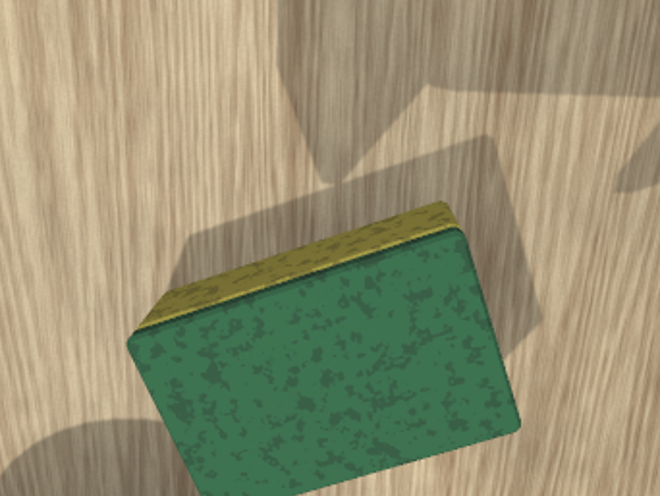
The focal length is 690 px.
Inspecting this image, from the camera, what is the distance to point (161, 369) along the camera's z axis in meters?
0.172

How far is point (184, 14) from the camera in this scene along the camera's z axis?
18.3 cm

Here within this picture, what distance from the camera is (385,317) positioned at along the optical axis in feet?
0.544

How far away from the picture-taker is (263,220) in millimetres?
198

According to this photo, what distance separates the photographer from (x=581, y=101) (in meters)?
0.185

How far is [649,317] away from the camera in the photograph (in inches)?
7.91

